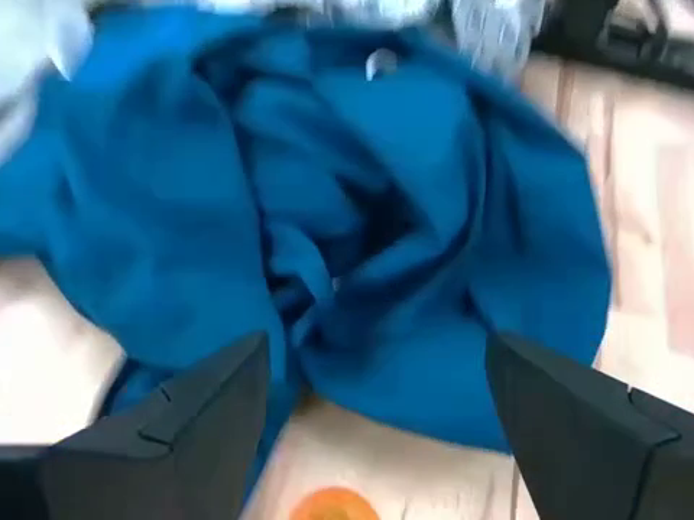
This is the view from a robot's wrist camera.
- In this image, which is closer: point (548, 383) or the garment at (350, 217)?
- Point (548, 383)
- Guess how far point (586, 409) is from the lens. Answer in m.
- 0.070 meters
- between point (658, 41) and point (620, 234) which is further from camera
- Point (658, 41)
